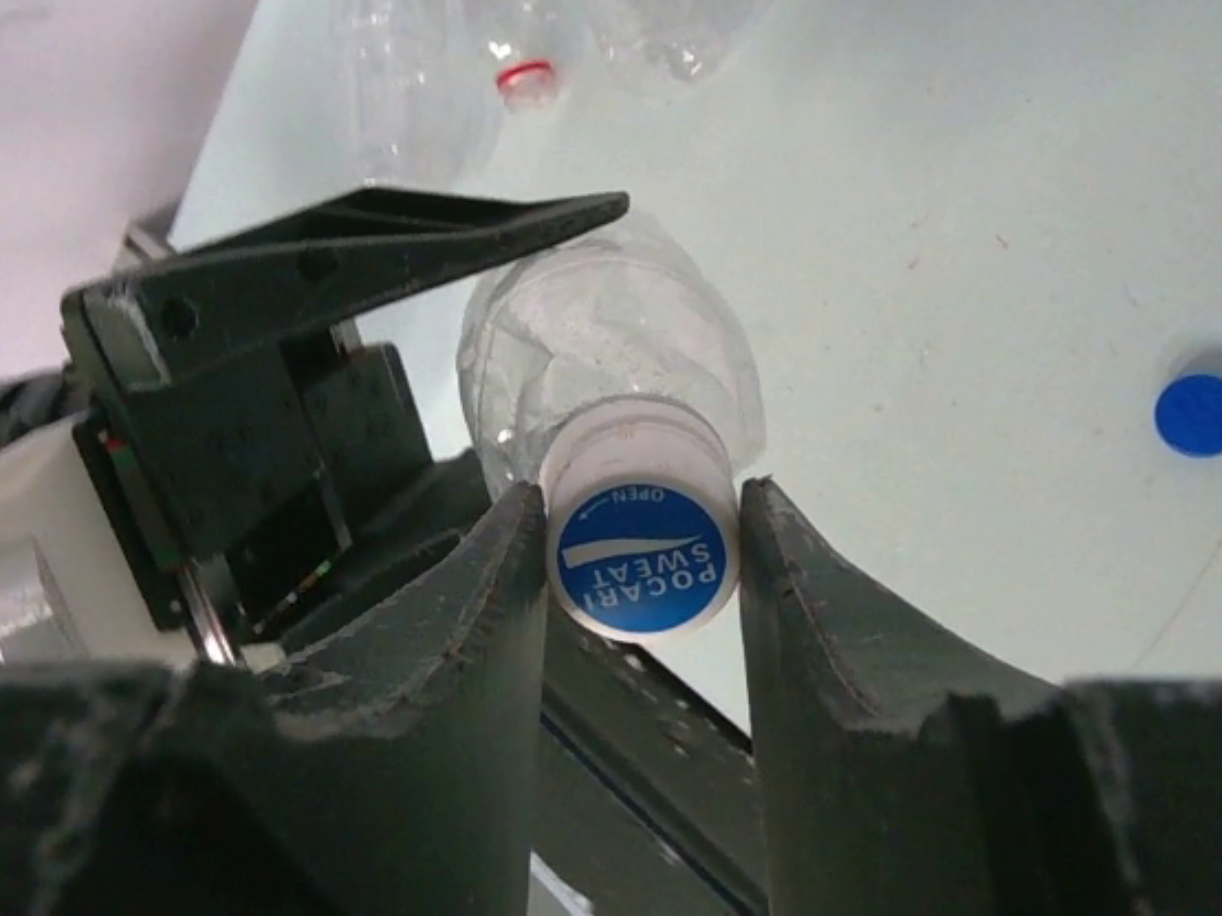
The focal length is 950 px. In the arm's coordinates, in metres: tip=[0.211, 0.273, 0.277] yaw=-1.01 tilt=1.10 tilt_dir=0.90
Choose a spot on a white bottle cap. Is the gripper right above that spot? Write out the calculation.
White bottle cap: at (637, 465)
Where the gripper would land: (644, 502)
Error right in the picture ≈ 0.009 m
Error up in the picture ≈ 0.005 m
Picture right, in the arm's axes = (cos(yaw), sin(yaw)) = (cos(-1.01), sin(-1.01)) = (0.532, -0.847)
Picture up, in the arm's axes = (-sin(yaw), cos(yaw)) = (0.847, 0.532)
Move = error right × picture right + error up × picture up = 0.009 × (0.532, -0.847) + 0.005 × (0.847, 0.532) = (0.009, -0.005) m
Goal = tip + move = (0.211, 0.273) + (0.009, -0.005) = (0.220, 0.268) m
Length of the move = √(0.009² + (-0.005)²) = 0.010 m
Lined up (within 0.02 m)? 0.010 < 0.02, so yes
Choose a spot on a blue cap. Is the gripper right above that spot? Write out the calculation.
Blue cap: at (1201, 410)
Where the gripper would land: (644, 502)
Error right in the picture ≈ 0.061 m
Error up in the picture ≈ 0.029 m
Picture right, in the arm's axes = (cos(yaw), sin(yaw)) = (cos(-1.01), sin(-1.01)) = (0.532, -0.847)
Picture up, in the arm's axes = (-sin(yaw), cos(yaw)) = (0.847, 0.532)
Move = error right × picture right + error up × picture up = 0.061 × (0.532, -0.847) + 0.029 × (0.847, 0.532) = (0.057, -0.036) m
Goal = tip + move = (0.211, 0.273) + (0.057, -0.036) = (0.268, 0.237) m
Length of the move = √(0.057² + (-0.036)²) = 0.067 m
Lined up (within 0.02 m)? 0.067 ≥ 0.02, so no
